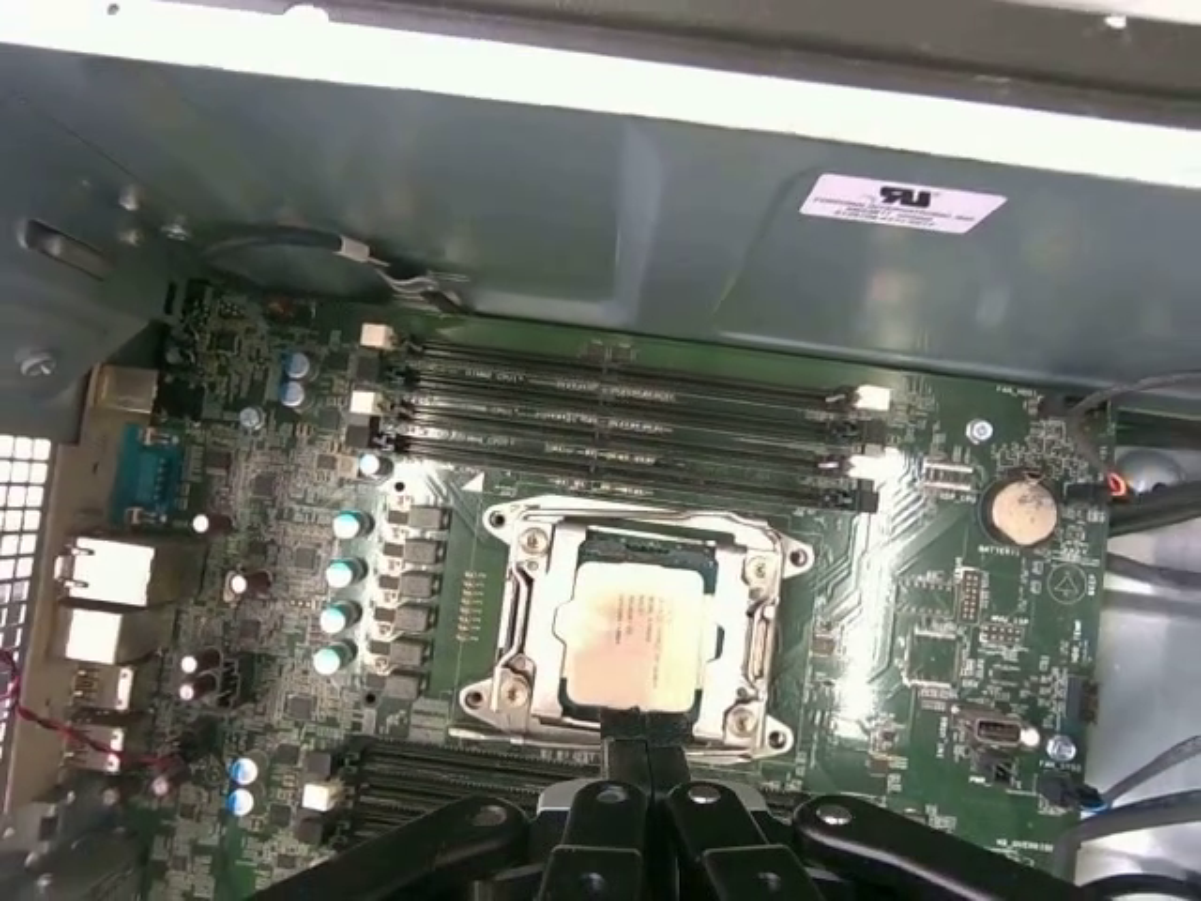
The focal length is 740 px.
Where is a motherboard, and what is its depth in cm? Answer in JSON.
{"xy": [477, 534], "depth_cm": 23.6}
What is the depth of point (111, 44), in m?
0.089
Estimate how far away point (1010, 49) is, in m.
0.087
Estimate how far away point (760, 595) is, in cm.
22.9
